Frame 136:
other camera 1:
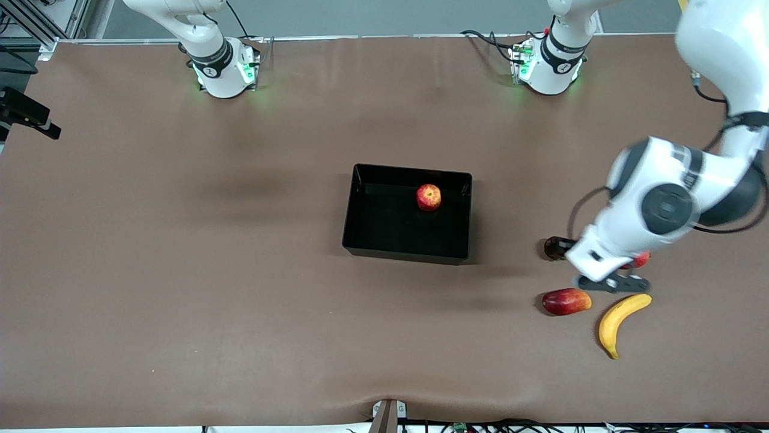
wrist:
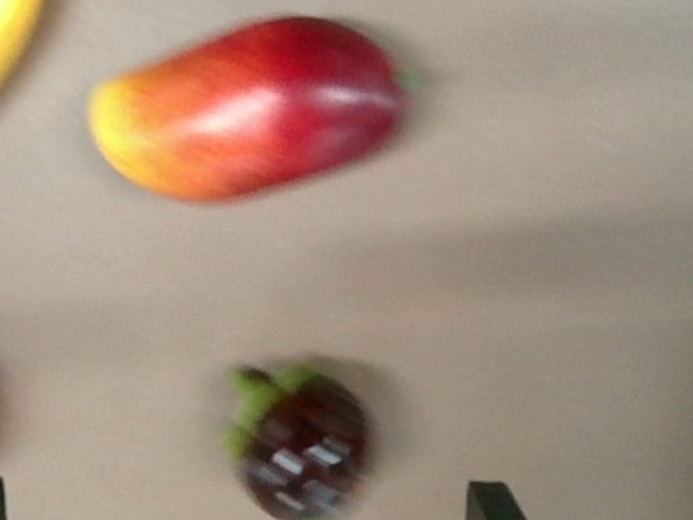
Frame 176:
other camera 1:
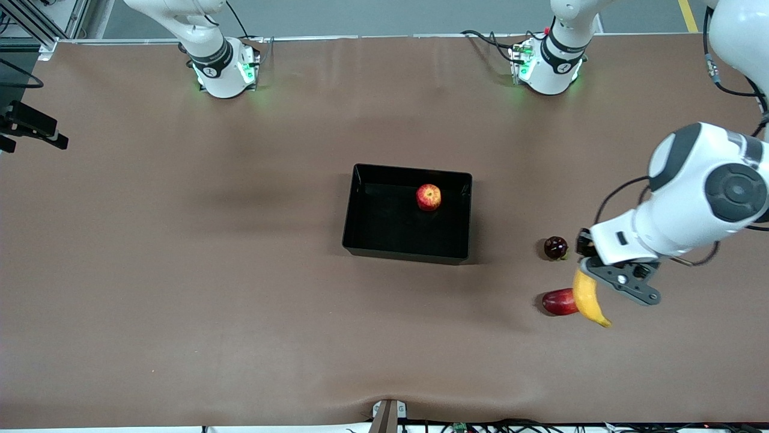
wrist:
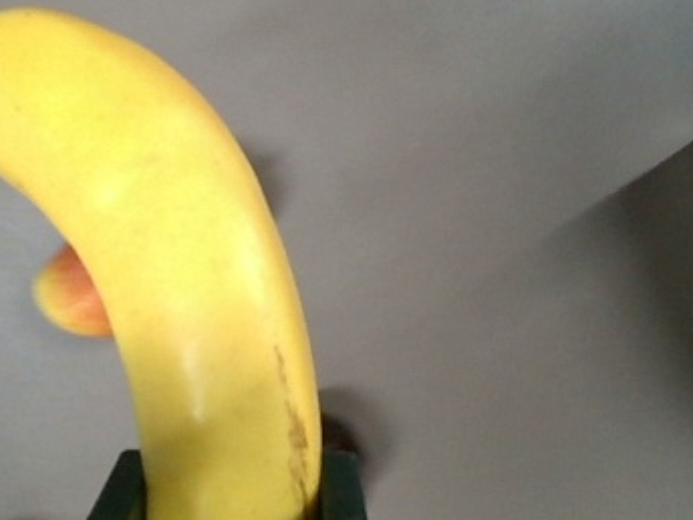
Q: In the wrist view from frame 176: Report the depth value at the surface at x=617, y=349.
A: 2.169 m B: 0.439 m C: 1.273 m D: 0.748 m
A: B
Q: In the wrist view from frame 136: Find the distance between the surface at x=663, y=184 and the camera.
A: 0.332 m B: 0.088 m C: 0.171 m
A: A
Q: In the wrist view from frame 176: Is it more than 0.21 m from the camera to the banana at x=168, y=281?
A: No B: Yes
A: A
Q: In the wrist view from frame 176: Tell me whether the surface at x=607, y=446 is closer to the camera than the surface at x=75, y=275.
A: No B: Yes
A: A
